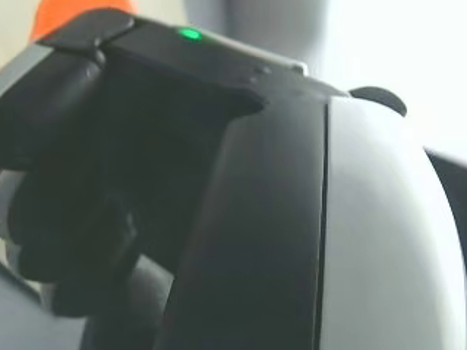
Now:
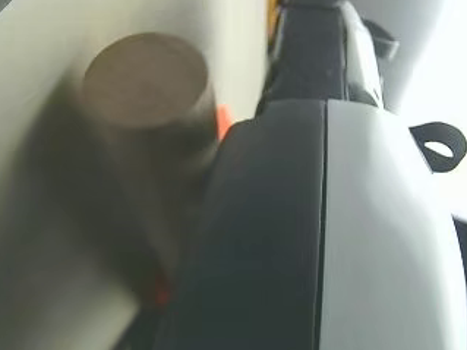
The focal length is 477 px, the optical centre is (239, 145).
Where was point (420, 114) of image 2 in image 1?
[347, 47]
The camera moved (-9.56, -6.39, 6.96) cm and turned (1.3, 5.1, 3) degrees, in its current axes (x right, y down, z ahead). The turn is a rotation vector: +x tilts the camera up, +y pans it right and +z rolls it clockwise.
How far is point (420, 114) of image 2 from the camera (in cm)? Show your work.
In image 1: (347, 47)
Lens distortion: small
Corrected for the turn = (347, 47) rotated by (-1.3, -5.1, -3) degrees = (298, 55)
Parallax in x = 298 − 420 = -122 px
Pixels from centre = 298 − 239 = 59 px
Depth = (focal length × move right − pixels from centre × move ahead) / parallax = (477 × (-9.56) − 59 × 6.96) / (-122) = (-4560.12 − 410.64) / (-122) = -4970.76 / (-122) = 40.7 cm
